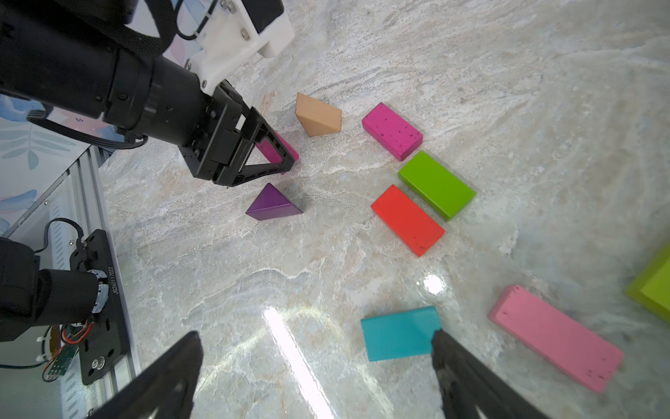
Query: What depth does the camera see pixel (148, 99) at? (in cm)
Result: It's 15.7 centimeters away.
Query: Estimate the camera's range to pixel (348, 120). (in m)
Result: Estimated at 0.279 meters.
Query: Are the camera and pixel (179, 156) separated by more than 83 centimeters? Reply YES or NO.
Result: NO
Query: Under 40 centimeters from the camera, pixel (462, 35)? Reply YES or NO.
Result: YES
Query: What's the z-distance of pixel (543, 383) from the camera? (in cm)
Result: It's 16.4 centimeters away.
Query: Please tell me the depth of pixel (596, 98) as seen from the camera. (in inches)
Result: Looks like 7.9 inches.
